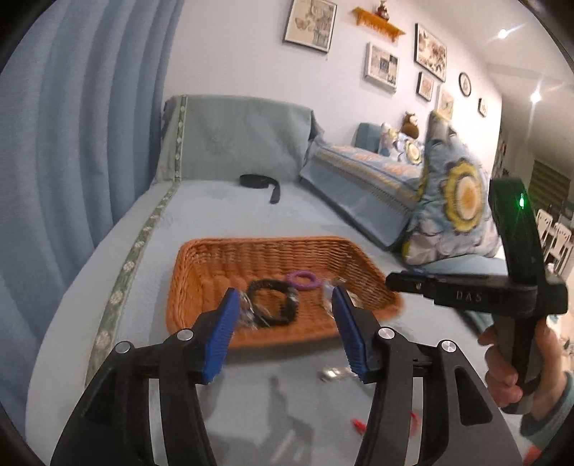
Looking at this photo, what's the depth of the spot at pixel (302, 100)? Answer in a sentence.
The photo places the spot at pixel (302, 100) at a depth of 1156 mm.
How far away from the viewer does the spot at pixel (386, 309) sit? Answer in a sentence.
In camera coordinates, the spot at pixel (386, 309) has a depth of 246 mm.
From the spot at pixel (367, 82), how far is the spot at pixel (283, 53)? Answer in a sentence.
Measured point to point, the spot at pixel (367, 82) and the spot at pixel (283, 53) are 613 mm apart.
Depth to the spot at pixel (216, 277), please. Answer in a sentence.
Measured from the camera, the spot at pixel (216, 277) is 335 mm away.
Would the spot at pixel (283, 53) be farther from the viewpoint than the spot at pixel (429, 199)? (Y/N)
Y
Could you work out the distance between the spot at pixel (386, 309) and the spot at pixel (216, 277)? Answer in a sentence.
As the crow flies, the spot at pixel (386, 309) to the spot at pixel (216, 277) is 253 mm.
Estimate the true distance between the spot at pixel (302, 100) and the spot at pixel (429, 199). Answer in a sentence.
The distance separating the spot at pixel (302, 100) and the spot at pixel (429, 199) is roughly 1065 mm.
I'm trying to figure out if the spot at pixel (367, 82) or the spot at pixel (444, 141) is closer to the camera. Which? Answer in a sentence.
Between the spot at pixel (367, 82) and the spot at pixel (444, 141), the one that comes first in depth is the spot at pixel (444, 141).
